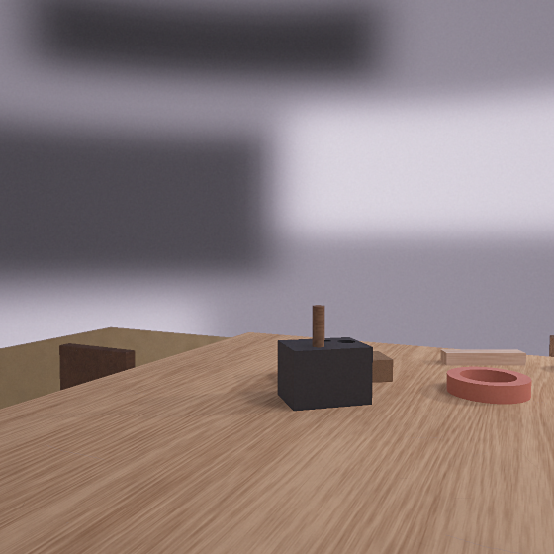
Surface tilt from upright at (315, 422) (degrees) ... 90 degrees
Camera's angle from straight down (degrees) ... 87 degrees
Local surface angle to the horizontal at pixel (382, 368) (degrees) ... 90 degrees
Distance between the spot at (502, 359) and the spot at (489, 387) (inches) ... 9.8 in
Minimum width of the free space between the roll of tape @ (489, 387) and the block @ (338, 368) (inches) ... 5.0 in
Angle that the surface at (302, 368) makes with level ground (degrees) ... 90 degrees
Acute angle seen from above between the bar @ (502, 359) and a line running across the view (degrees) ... 0 degrees
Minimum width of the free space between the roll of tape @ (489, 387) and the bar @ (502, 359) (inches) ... 4.5 in
